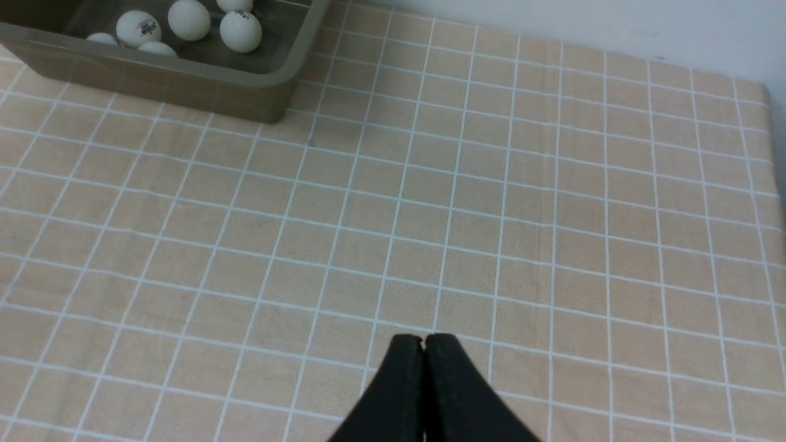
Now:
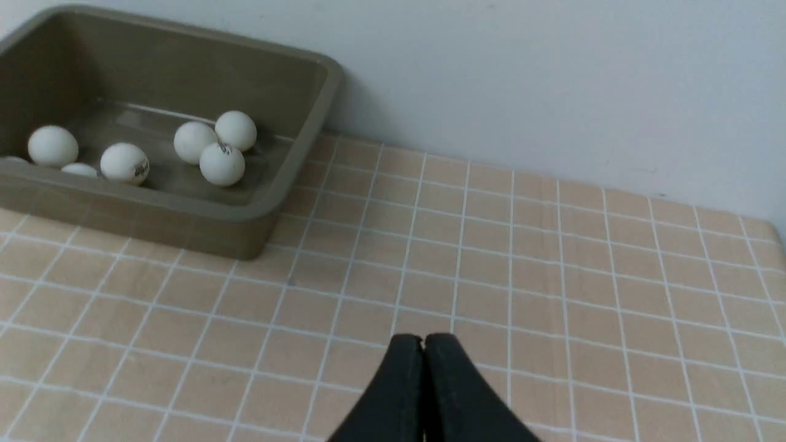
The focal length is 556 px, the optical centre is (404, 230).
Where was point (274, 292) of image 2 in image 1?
[297, 152]
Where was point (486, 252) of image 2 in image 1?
[488, 114]
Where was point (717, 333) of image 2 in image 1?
[693, 186]
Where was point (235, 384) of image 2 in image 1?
[269, 228]
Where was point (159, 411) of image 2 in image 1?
[208, 248]
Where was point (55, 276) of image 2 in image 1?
[102, 138]
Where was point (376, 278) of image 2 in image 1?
[387, 139]
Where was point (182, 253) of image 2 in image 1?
[211, 116]
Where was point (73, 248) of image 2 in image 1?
[114, 112]
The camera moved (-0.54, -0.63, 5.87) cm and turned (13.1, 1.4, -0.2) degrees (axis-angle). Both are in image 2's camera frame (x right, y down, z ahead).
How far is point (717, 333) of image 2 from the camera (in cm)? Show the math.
Match in image 1: (693, 186)
Lens distortion: small
Without the rotation = (693, 186) rotated by (-13.1, -1.4, 0.2) degrees = (678, 315)
Parallax in x = 678 − 717 = -39 px
Pixels from centre = 678 − 404 = 274 px
Depth = (focal length × move right − pixels from centre × move ahead) / parallax = (556 × (-0.54) − 274 × 5.87) / (-39) = (-300.24 − 1608.38) / (-39) = -1908.62 / (-39) = 48.9 cm
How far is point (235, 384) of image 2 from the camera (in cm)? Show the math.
Match in image 1: (269, 228)
Lens distortion: small
Without the rotation = (269, 228) rotated by (-13.1, -1.4, 0.2) degrees = (251, 357)
Parallax in y = 357 − 384 = -27 px
Pixels from centre = 357 − 230 = 127 px
Depth = (focal length × move down − pixels from centre × move ahead) / parallax = (556 × (-0.63) − 127 × 5.87) / (-27) = (-350.28 − 745.49) / (-27) = -1095.77 / (-27) = 40.6 cm
